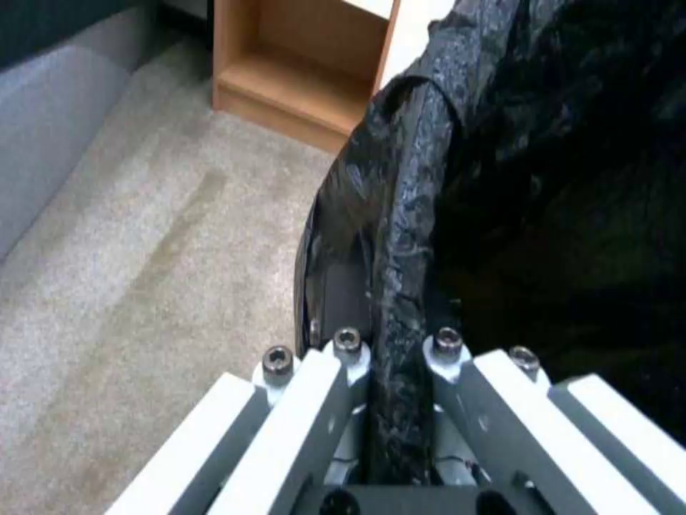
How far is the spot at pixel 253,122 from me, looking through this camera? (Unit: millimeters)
It's about 884 mm away.
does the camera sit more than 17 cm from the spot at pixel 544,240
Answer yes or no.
yes
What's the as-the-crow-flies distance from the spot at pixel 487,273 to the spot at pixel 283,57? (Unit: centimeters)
Around 92.7 cm.
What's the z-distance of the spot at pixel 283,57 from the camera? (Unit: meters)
It's about 1.008 m away.
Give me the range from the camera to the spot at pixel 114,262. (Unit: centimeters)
53.5 cm from the camera.
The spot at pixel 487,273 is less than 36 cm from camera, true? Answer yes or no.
yes
